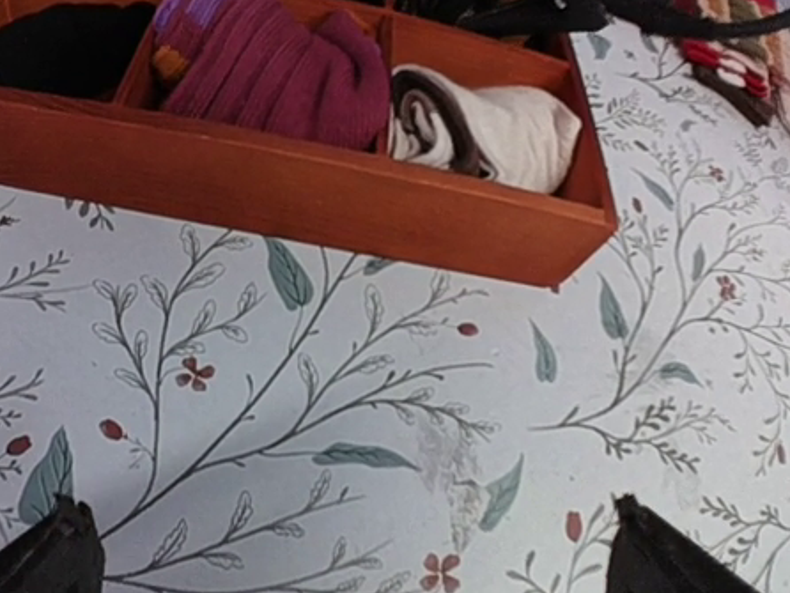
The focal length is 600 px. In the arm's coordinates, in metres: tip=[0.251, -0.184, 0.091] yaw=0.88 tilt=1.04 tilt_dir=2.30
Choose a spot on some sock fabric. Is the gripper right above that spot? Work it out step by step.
Sock fabric: at (514, 135)
Spot straight below the gripper: (277, 564)
Gap right in the picture ≈ 0.072 m
Gap up in the picture ≈ 0.142 m
Picture right, in the arm's axes = (cos(yaw), sin(yaw)) = (cos(0.88), sin(0.88)) = (0.637, 0.771)
Picture up, in the arm's axes = (-sin(yaw), cos(yaw)) = (-0.771, 0.637)
Move = gap right · picture right + gap up · picture up = 0.072 · (0.637, 0.771) + 0.142 · (-0.771, 0.637) = (-0.064, 0.146) m
Goal = tip + move = (0.251, -0.184) + (-0.064, 0.146) = (0.187, -0.038) m
Length of the move = √((-0.064)² + 0.146²) = 0.159 m
Lined up (within 0.02 m)? 0.159 ≥ 0.02, so no
